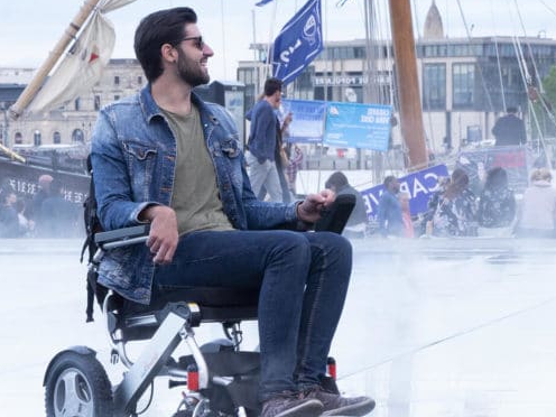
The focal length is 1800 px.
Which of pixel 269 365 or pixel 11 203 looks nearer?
pixel 269 365

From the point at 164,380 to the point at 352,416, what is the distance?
2720 millimetres

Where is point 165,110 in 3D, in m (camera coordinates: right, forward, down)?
(-0.36, 5.72, -0.31)

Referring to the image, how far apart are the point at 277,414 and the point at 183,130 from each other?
101cm

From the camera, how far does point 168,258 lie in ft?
17.2

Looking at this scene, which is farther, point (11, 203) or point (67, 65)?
point (67, 65)

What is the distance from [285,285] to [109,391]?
0.78 meters

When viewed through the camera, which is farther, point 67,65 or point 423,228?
point 67,65

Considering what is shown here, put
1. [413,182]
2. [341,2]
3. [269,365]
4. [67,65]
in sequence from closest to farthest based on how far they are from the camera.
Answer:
[269,365] < [413,182] < [341,2] < [67,65]

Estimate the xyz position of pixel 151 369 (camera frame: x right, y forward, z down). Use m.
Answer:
(-0.39, 5.58, 0.50)

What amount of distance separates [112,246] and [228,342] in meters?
0.53

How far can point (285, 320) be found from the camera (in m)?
5.28

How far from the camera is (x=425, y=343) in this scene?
9.27m

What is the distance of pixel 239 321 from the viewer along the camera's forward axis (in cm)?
568

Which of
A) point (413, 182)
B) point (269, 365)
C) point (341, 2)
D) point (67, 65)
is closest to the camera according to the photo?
point (269, 365)

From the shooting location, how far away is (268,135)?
49.4 ft

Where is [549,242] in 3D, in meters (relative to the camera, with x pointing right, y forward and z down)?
(2.96, 19.56, 0.37)

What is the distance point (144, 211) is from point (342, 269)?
0.62 meters

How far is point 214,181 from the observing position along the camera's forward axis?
226 inches

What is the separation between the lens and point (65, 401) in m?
5.91

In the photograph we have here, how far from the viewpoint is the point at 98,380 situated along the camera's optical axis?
5706mm

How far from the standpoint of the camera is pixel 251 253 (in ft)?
17.6

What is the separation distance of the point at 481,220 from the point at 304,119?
268 centimetres
